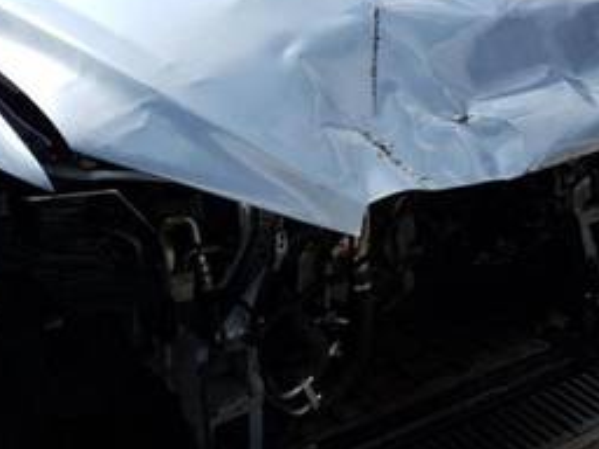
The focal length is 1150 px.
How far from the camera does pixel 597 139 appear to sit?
2242 millimetres

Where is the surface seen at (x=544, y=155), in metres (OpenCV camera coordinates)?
(0.43, -0.13, 2.15)

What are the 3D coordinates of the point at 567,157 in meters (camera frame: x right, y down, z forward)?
(0.49, -0.13, 2.21)

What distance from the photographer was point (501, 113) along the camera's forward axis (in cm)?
217

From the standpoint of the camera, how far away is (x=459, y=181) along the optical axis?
6.67 feet

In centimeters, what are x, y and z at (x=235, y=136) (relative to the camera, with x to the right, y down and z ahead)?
(-11, -15, 192)

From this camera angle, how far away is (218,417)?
2.13m

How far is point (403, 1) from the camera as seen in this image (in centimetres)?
226

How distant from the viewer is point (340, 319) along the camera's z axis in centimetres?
233

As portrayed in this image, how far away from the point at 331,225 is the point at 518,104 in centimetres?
52

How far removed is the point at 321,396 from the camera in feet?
7.58

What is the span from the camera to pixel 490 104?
7.16 feet

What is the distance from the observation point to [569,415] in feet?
10.5

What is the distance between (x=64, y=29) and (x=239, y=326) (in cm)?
62

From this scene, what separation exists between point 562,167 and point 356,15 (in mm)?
718
